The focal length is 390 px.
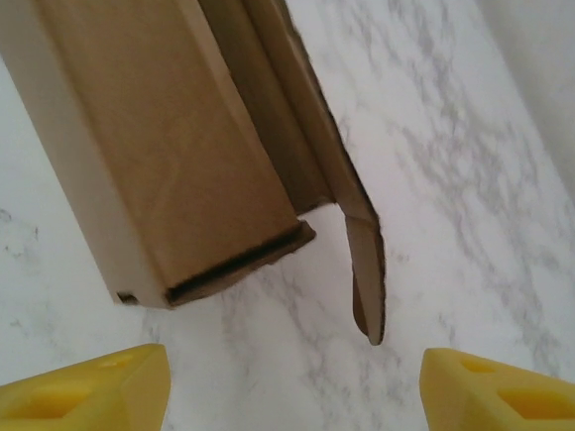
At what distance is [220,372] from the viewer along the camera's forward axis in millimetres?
262

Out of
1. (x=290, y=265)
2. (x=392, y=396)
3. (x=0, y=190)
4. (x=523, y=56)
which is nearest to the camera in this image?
(x=0, y=190)

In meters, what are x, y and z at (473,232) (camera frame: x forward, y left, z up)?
(0.428, -0.206, -0.019)

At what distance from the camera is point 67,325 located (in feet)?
0.74

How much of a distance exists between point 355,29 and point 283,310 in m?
0.29

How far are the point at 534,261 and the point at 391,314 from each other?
25.5 centimetres

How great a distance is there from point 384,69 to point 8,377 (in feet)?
1.31

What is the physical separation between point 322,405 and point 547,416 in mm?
249

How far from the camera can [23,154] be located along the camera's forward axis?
23.1 cm

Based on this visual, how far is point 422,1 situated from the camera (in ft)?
1.55

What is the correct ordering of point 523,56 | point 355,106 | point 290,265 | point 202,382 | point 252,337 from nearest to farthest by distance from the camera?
point 202,382 < point 252,337 < point 290,265 < point 355,106 < point 523,56

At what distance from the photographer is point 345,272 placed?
32.9 centimetres

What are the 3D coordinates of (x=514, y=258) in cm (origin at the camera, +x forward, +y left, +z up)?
(45.6, -26.9, -5.1)

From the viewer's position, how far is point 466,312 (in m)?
0.40

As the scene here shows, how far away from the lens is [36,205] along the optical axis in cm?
22.9

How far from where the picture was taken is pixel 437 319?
1.221 feet

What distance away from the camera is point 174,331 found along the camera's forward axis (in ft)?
0.83

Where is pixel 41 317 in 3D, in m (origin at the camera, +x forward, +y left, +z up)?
(0.219, 0.138, -0.057)

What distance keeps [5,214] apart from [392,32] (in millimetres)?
401

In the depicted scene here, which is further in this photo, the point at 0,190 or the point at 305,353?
the point at 305,353

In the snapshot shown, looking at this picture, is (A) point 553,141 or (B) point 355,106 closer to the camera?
(B) point 355,106

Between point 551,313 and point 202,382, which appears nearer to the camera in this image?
point 202,382

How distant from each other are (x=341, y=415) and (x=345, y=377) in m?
0.03
